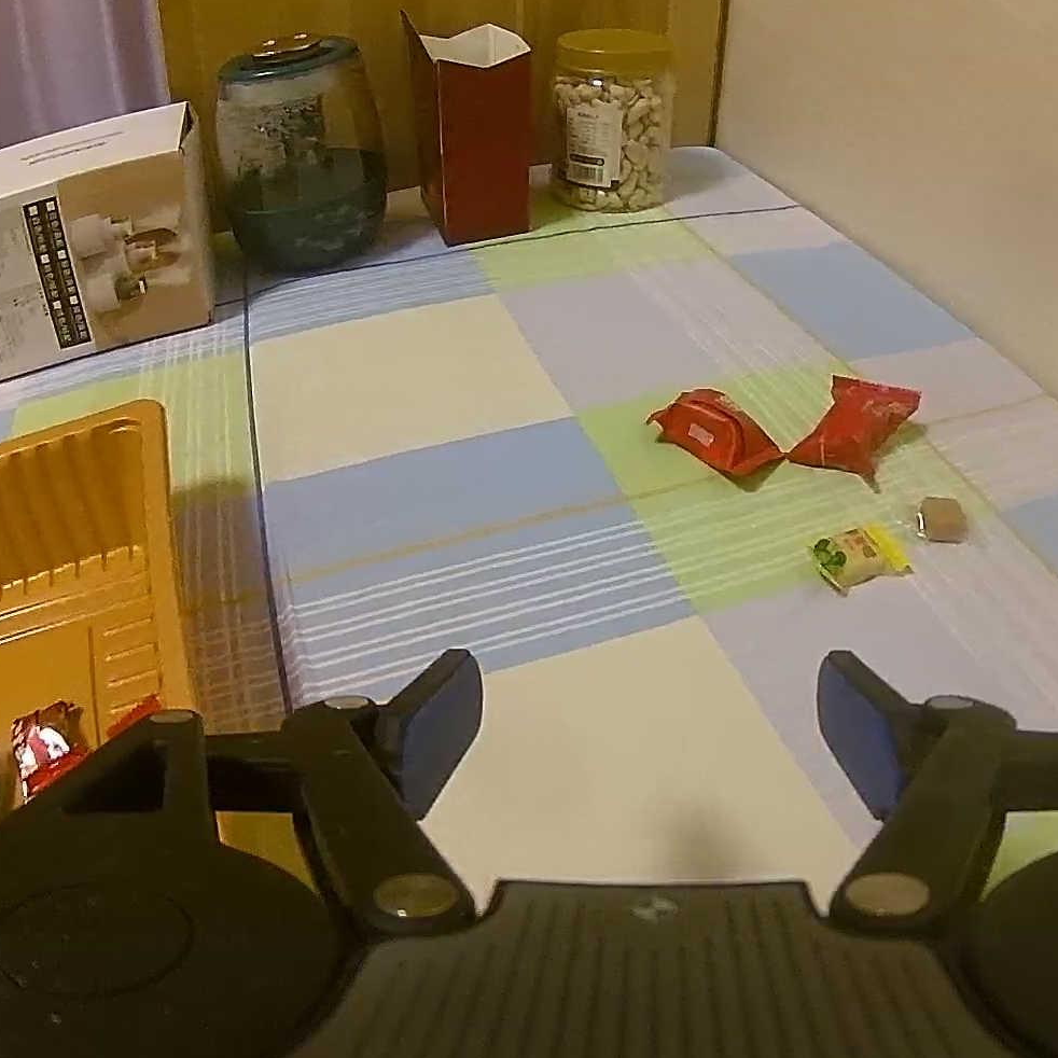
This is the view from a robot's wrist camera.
- After a top-bottom mirror of this image, would the white box located at <78, 242> sit in the left or right half?
- left
- If the white box located at <78, 242> were pushed a little toward the left edge of the frame, would it get farther from the centre?
- yes
